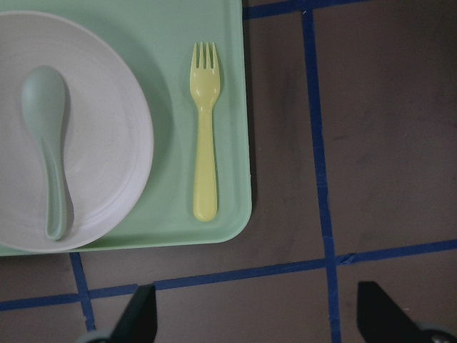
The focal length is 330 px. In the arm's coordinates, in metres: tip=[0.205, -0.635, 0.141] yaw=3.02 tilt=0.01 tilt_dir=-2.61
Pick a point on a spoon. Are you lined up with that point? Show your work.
Spoon: pixel (43, 87)
Spot straight below the gripper: (243, 220)
Offset right in the picture ≈ -0.170 m
Offset up in the picture ≈ 0.121 m
Picture right, in the arm's axes = (cos(yaw), sin(yaw)) = (cos(3.02), sin(3.02)) = (-0.993, 0.121)
Picture up, in the arm's axes = (-sin(yaw), cos(yaw)) = (-0.121, -0.993)
Move = offset right × picture right + offset up × picture up = -0.170 × (-0.993, 0.121) + 0.121 × (-0.121, -0.993) = (0.154, -0.141) m
New position = tip + move = (0.205, -0.635) + (0.154, -0.141) = (0.359, -0.776) m
Distance to move = √(0.154² + (-0.141)²) = 0.209 m
Lined up (within 0.02 m)? 0.209 ≥ 0.02, so no
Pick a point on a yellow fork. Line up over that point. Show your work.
Yellow fork: pixel (205, 80)
Spot straight below the gripper: (243, 220)
Offset right in the picture ≈ -0.031 m
Offset up in the picture ≈ 0.124 m
Picture right, in the arm's axes = (cos(yaw), sin(yaw)) = (cos(3.02), sin(3.02)) = (-0.993, 0.121)
Picture up, in the arm's axes = (-sin(yaw), cos(yaw)) = (-0.121, -0.993)
Move = offset right × picture right + offset up × picture up = -0.031 × (-0.993, 0.121) + 0.124 × (-0.121, -0.993) = (0.016, -0.127) m
New position = tip + move = (0.205, -0.635) + (0.016, -0.127) = (0.221, -0.762) m
Distance to move = √(0.016² + (-0.127)²) = 0.128 m
Lined up already (within 0.02 m)? 0.128 ≥ 0.02, so no
